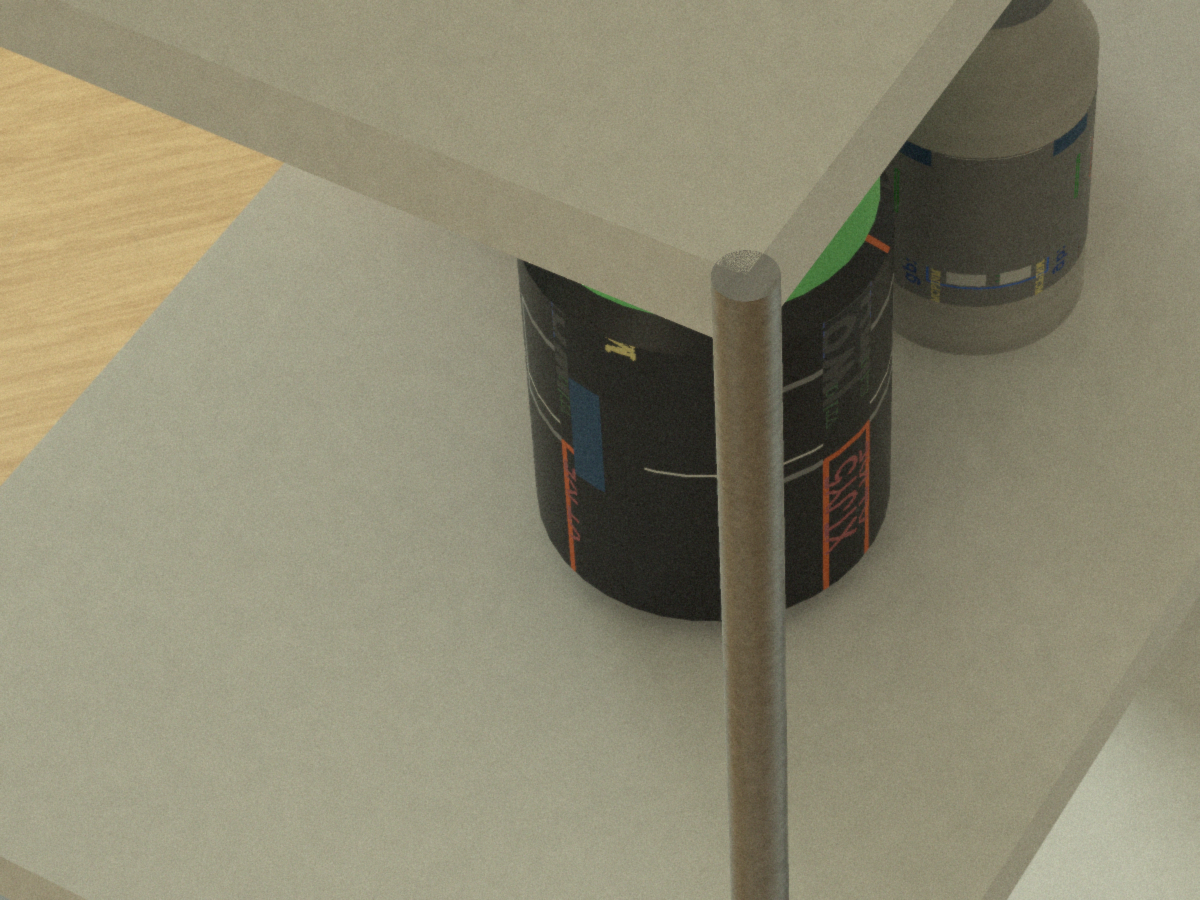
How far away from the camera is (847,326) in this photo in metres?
0.752

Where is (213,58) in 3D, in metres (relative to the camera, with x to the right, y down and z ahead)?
(-0.053, -0.053, 0.562)

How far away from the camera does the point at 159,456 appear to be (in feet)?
2.761

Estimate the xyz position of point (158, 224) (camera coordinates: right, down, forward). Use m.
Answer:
(-0.267, -0.136, 2.485)

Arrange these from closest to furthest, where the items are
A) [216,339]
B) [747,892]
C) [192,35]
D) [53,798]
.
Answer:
[192,35] → [747,892] → [53,798] → [216,339]

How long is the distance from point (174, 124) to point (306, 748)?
1779 millimetres

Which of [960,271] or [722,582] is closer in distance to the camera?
[722,582]

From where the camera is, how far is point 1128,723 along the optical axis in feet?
3.583

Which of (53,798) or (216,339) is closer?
(53,798)

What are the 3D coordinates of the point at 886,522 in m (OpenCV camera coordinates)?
(0.057, 0.014, 0.822)

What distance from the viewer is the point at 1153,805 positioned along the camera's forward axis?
107.4 cm

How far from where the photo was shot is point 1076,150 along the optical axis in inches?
32.18

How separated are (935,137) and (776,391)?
26.9cm

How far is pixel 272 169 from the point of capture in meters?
2.511

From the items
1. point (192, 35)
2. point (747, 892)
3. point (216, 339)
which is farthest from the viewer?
point (216, 339)

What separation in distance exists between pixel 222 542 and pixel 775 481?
0.286m

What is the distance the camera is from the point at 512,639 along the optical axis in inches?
31.77

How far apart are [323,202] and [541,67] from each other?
332mm

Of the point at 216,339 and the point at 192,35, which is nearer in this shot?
the point at 192,35

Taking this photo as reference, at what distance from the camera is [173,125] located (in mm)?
2539

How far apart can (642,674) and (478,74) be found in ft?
0.856

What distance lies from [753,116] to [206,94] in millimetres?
77

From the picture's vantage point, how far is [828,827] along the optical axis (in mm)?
774
